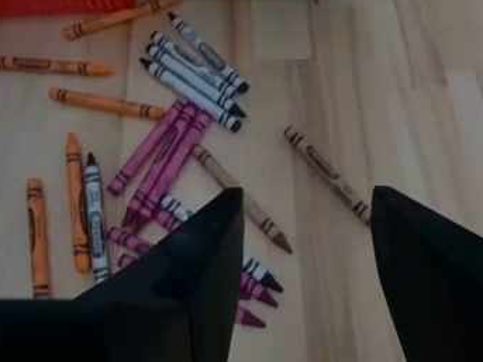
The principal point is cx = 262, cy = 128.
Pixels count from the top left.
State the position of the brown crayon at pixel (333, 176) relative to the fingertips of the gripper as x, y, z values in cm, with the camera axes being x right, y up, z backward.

3.2, -1.3, -18.3

